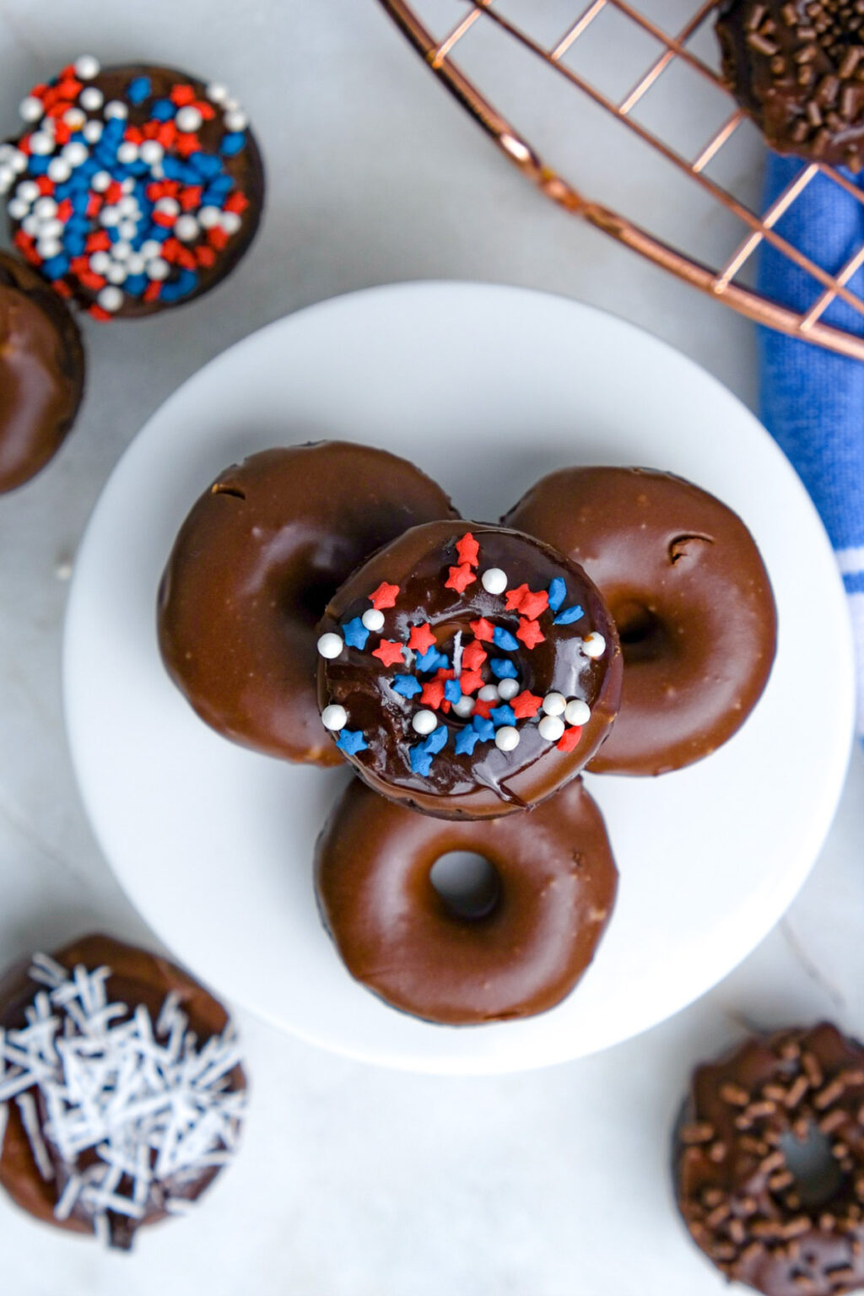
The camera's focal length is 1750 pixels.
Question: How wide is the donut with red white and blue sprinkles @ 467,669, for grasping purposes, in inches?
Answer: 2.2 inches.

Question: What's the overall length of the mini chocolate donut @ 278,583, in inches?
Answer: 2.5 inches.

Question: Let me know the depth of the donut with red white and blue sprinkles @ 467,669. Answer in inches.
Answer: 13.0 inches.

